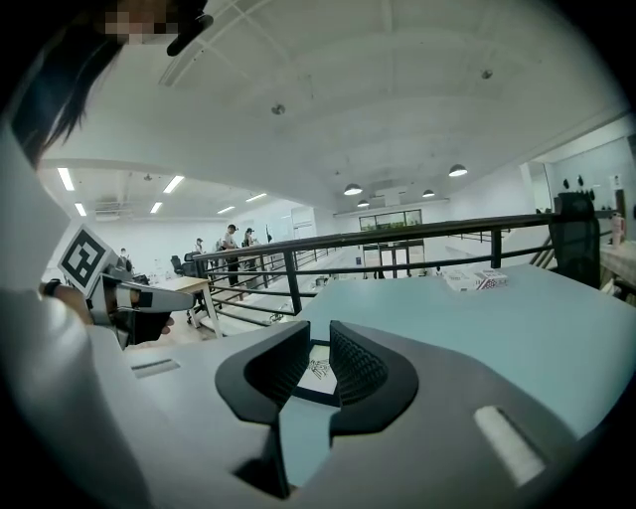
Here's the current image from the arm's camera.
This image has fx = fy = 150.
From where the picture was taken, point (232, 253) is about 1.35 m away.
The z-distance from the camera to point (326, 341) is 0.34 m.
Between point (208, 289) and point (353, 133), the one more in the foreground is point (208, 289).
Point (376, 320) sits 0.40 m from the camera.
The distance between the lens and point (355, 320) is 0.43 m.
